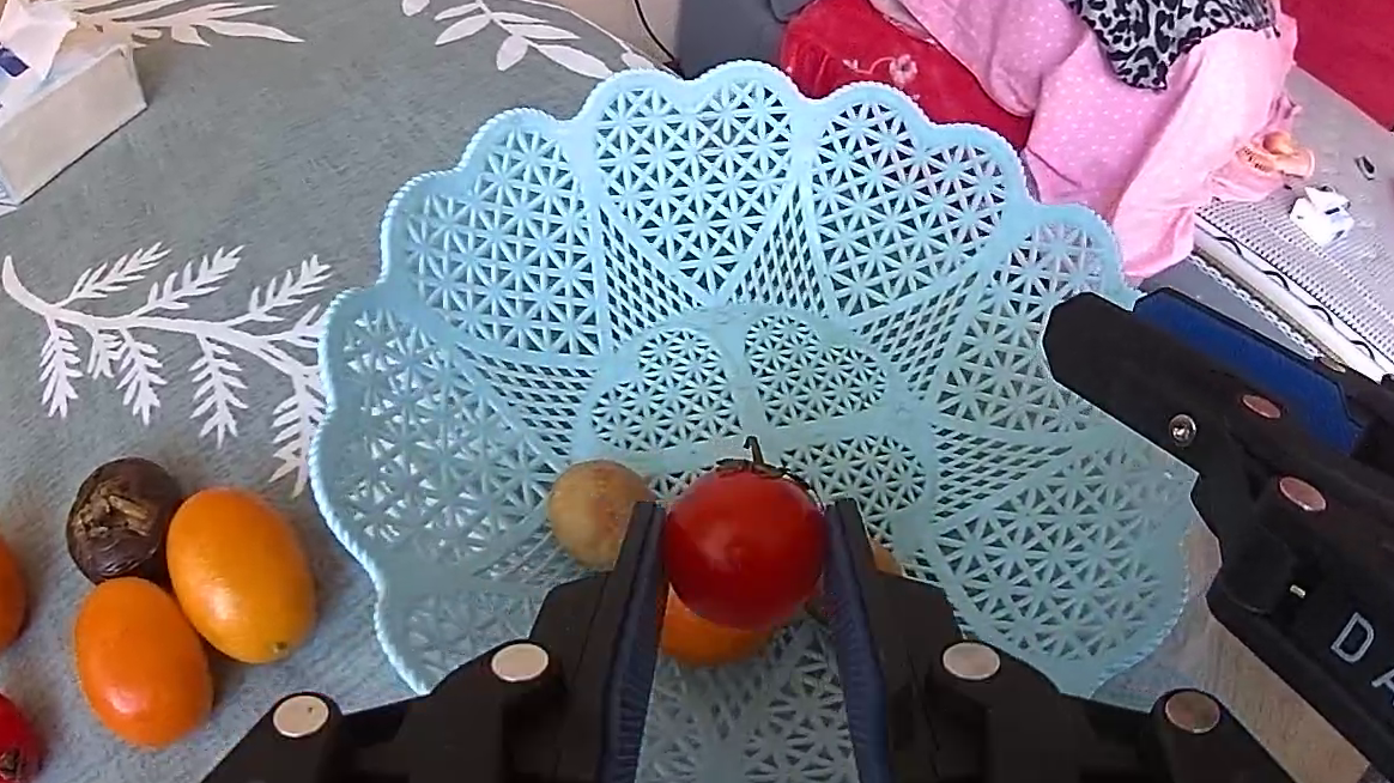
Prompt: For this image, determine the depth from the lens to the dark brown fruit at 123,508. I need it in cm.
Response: 13.6

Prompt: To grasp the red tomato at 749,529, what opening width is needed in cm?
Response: 2.6

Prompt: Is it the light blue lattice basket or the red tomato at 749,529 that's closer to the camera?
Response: red tomato

